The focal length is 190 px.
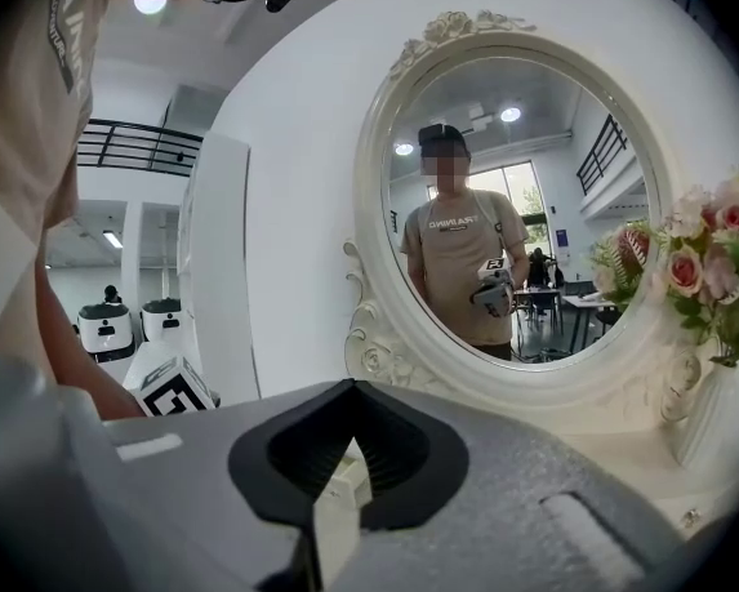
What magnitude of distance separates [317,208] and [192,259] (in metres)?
0.609

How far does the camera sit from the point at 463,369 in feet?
0.848

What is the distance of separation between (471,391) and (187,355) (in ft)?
4.412

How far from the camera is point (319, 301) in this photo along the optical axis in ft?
1.659

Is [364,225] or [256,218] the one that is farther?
[256,218]

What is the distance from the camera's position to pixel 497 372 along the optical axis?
0.241 meters

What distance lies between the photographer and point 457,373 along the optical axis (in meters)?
0.264

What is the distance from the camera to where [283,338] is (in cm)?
64.2

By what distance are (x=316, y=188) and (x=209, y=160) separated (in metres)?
0.706

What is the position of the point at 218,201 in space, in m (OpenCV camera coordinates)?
(-0.681, -0.425, 0.681)

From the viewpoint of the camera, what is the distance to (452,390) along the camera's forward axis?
277mm

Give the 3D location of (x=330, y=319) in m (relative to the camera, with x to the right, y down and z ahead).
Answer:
(-0.098, 0.060, 0.487)

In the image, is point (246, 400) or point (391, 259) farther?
point (246, 400)

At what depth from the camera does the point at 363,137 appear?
31.5 centimetres

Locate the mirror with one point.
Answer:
(510, 208)

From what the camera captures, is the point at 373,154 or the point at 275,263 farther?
the point at 275,263

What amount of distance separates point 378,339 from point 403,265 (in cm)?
14.0

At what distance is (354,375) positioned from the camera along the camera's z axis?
38.8 centimetres
